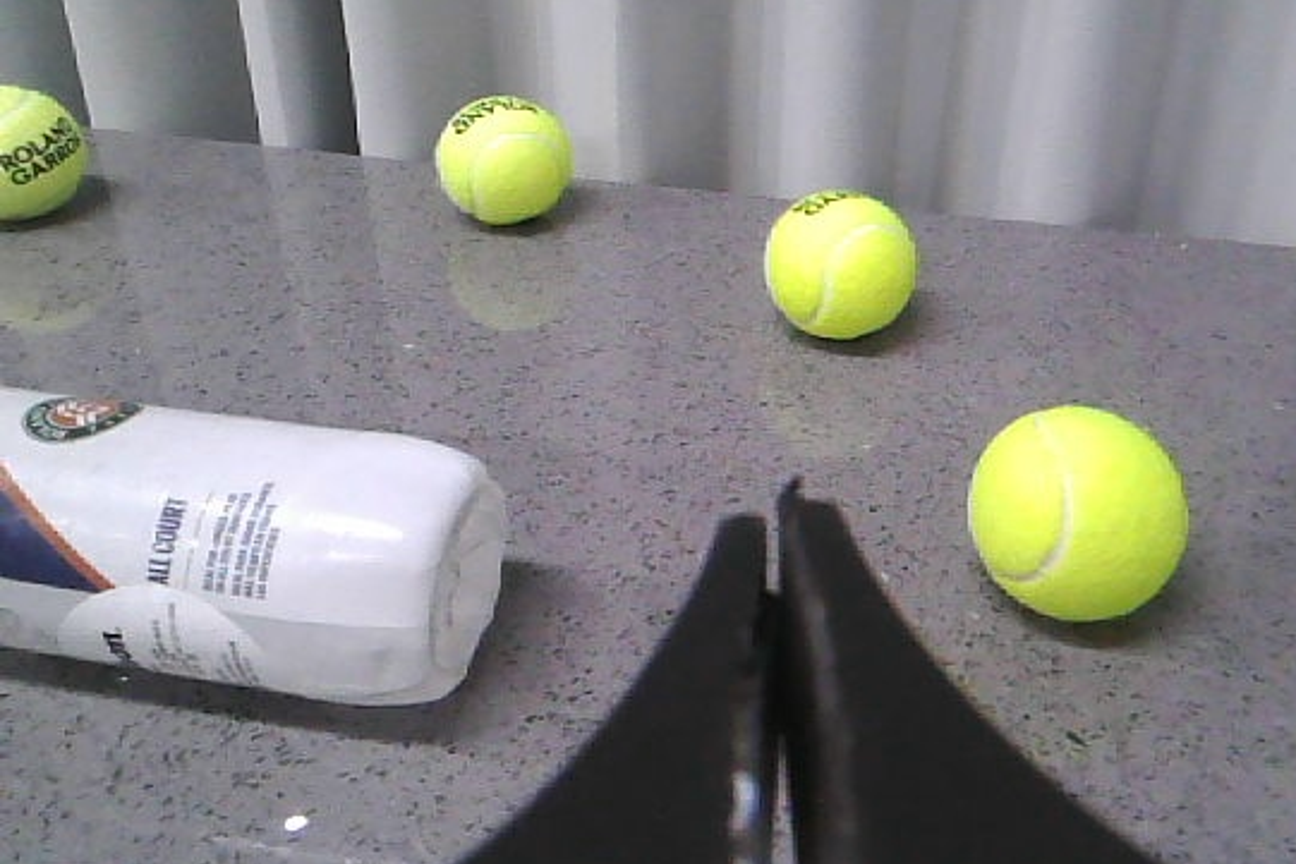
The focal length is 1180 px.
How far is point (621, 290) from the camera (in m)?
0.569
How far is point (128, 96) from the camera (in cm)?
73.1
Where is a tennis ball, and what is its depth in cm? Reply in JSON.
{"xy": [1079, 506], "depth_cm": 35.0}
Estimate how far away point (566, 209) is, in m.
0.651
